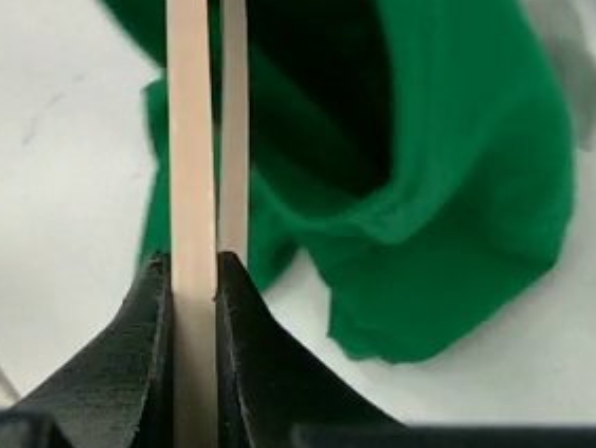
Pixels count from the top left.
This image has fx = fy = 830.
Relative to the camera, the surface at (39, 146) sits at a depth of 0.546 meters.
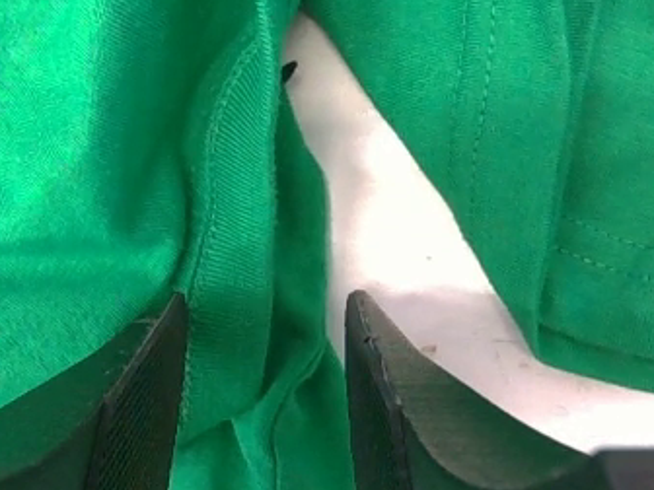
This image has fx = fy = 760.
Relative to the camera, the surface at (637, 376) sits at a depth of 0.143 meters.
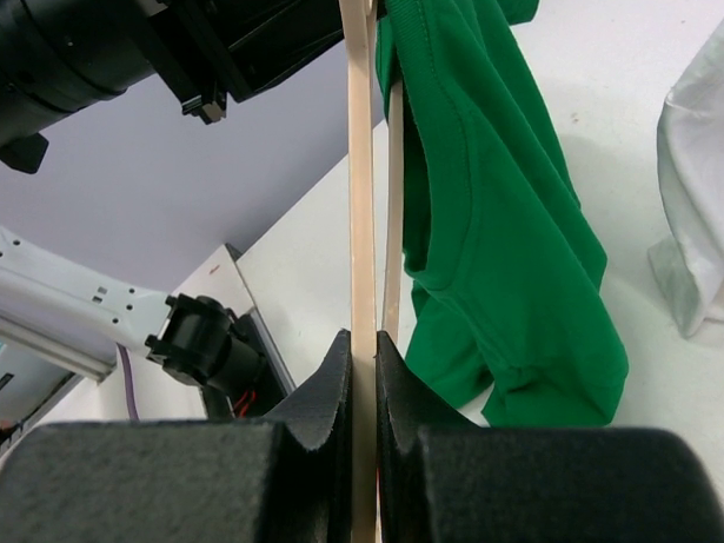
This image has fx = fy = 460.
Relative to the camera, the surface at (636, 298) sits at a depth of 0.390 meters.
